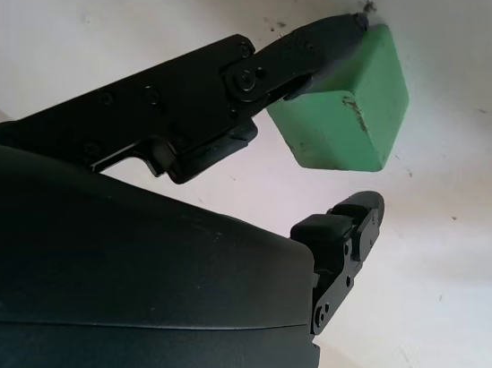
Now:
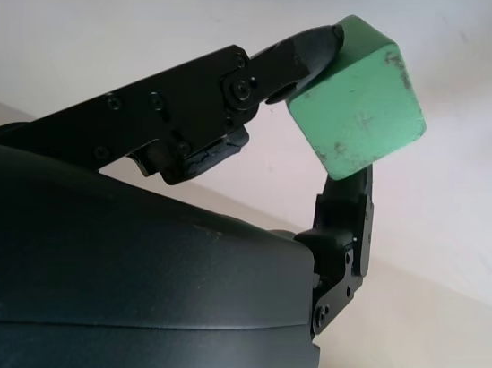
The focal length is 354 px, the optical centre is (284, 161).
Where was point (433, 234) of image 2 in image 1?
[364, 319]
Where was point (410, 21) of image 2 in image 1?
hidden
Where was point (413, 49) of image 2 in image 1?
hidden
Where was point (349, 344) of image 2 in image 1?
out of view
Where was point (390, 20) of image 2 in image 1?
hidden
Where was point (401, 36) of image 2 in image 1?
hidden
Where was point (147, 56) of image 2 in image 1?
hidden
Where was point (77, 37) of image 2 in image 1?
[60, 58]
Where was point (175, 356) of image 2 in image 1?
on the gripper
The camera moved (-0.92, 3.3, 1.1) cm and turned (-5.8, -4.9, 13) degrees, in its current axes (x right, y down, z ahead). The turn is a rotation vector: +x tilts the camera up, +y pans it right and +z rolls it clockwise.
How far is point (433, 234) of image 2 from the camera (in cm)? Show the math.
Same point in image 1: (364, 319)
Lens distortion: small
Without the rotation = (364, 319) rotated by (5.8, 4.9, -13) degrees = (422, 257)
Shift in y = 257 - 234 = 23 px
Pixels from centre = 257 - 161 = 96 px
Depth = (focal length · move down - pixels from centre · move ahead) / shift = (354 · 3.3 - 96 · 1.1) / 23 = (1168.2 - 105.6) / 23 = 1062.6 / 23 = 46.2 cm
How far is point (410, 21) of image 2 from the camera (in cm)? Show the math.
Same point in image 1: hidden, so can't triangulate
Depth ≈ 20.1 cm
